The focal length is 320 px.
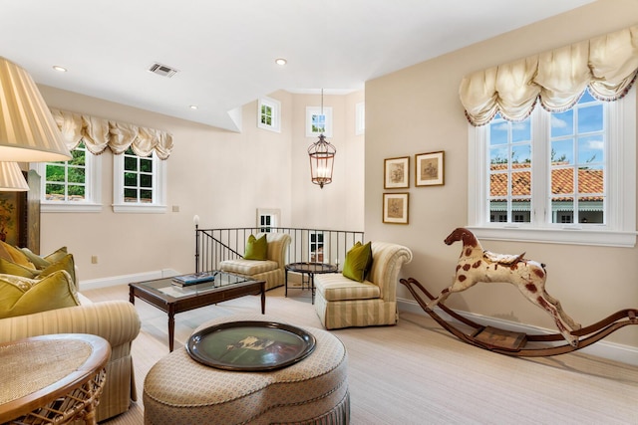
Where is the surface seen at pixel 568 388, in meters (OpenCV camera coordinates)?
(1.71, 1.21, 2.17)

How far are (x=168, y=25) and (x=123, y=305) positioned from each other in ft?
8.32

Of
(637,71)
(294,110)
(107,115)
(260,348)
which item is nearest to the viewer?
(260,348)

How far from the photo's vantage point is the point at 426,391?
2.14m

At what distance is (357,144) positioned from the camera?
721 cm

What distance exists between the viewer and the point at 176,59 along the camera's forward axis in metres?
3.60

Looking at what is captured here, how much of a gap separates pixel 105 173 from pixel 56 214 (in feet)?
2.83

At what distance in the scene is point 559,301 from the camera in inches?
112

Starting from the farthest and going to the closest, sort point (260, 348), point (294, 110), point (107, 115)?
point (294, 110) → point (107, 115) → point (260, 348)

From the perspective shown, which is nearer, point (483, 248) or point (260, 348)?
point (260, 348)

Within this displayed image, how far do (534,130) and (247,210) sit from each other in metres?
5.34

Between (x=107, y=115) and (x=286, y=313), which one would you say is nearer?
(x=286, y=313)

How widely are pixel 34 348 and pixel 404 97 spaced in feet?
12.9

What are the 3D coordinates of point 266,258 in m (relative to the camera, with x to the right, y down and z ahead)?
(-0.86, 0.75, 5.20)

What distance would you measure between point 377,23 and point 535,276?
8.49 feet

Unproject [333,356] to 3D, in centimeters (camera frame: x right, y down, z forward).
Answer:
(8, 77, 169)

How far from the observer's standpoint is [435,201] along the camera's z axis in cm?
361

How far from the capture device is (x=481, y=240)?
3.29m

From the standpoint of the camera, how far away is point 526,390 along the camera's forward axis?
2148mm

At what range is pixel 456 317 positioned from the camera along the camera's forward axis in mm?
3273

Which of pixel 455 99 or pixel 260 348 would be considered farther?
pixel 455 99

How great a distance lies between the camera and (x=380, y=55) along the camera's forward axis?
354 centimetres

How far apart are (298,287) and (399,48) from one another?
3.56 metres
